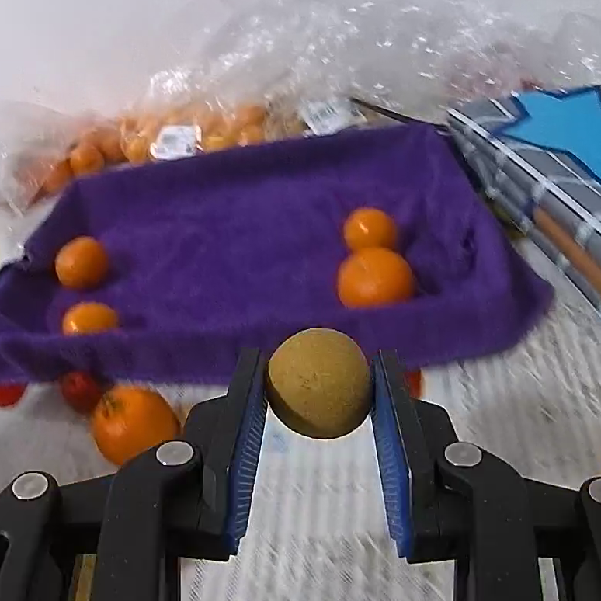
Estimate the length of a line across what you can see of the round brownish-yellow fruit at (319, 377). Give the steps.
Physical size: about 2.7 cm
Edge pixels: (319, 328), (319, 439)
Apparent size = 439 - 328 = 111 px
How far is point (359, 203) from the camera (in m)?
0.35
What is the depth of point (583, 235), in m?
0.23
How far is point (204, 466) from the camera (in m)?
0.08
